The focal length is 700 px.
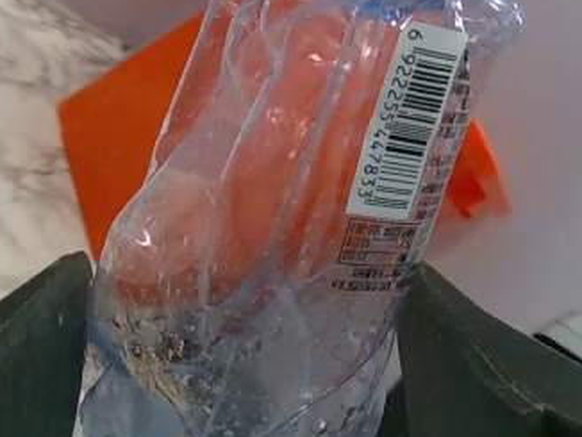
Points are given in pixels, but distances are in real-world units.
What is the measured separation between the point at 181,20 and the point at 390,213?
36.36 inches

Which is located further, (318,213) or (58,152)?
(58,152)

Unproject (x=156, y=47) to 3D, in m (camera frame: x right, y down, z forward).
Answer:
(-0.136, -0.172, 0.693)

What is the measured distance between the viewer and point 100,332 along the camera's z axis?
0.13 m

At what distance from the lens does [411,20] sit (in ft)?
0.40

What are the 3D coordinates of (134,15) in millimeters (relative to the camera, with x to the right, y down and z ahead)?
(-212, -276, 932)

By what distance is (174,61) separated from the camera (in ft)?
2.23

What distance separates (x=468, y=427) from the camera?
91mm

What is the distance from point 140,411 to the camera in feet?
0.44

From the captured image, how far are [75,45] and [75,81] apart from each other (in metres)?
0.06

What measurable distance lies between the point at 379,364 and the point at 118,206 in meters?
0.57

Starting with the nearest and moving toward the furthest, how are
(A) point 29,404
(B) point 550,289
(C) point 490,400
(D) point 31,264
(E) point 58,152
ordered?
(C) point 490,400
(A) point 29,404
(D) point 31,264
(E) point 58,152
(B) point 550,289

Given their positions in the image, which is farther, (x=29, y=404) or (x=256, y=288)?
(x=256, y=288)

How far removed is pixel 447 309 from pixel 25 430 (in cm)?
6.6

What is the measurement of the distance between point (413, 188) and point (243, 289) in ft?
0.12

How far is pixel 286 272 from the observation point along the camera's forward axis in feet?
0.41

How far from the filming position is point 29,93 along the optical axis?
696 millimetres

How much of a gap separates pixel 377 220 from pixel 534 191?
73.8 cm

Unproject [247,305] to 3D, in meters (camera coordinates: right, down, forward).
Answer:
(-0.008, 0.016, 0.127)

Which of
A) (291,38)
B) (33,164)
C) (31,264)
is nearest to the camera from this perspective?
(291,38)

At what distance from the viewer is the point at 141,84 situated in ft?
2.27

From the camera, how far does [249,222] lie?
125 millimetres
